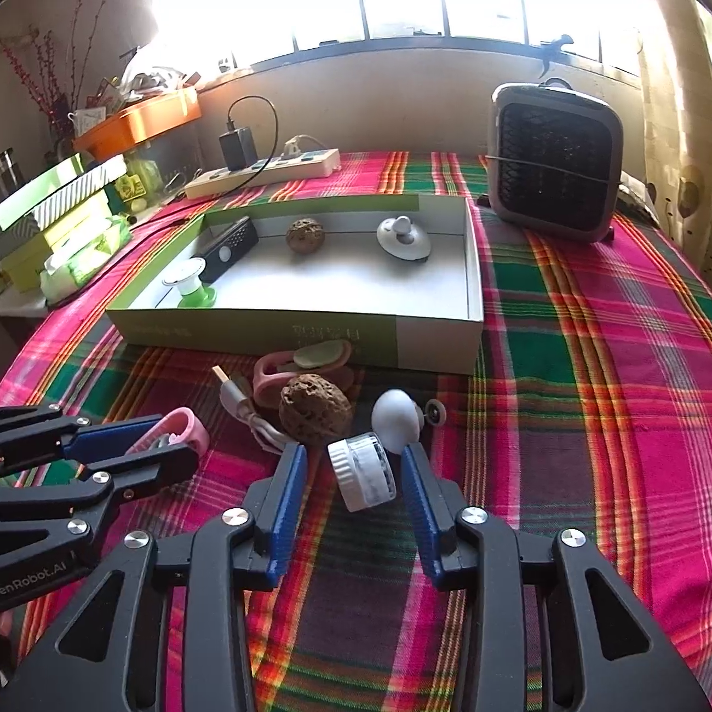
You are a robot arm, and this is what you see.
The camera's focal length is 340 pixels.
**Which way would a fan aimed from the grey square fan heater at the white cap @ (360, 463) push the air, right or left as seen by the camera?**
left

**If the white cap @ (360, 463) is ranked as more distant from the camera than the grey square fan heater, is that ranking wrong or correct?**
wrong

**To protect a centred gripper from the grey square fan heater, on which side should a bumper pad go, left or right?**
right

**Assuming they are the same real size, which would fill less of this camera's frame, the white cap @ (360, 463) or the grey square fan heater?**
the grey square fan heater

